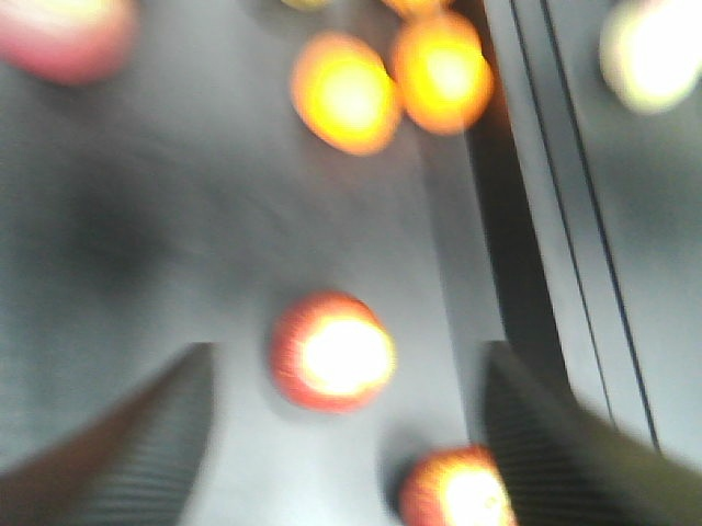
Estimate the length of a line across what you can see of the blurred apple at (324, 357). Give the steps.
Physical size ~ 7.4 cm
Edge pixels: (280, 390), (377, 319)
Size in the image = sqrt((377 - 280)**2 + (390 - 319)**2) = 120 px
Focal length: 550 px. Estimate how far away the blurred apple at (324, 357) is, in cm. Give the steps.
Distance from the camera = focal length * physical size / size in the image = 550 * 7.4 / 120 = 33.9 cm
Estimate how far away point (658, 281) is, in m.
0.429
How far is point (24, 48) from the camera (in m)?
0.368
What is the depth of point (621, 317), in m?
0.401
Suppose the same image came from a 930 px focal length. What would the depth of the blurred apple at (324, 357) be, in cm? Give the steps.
Distance from the camera = focal length * physical size / size in the image = 930 * 7.4 / 120 = 57.4 cm
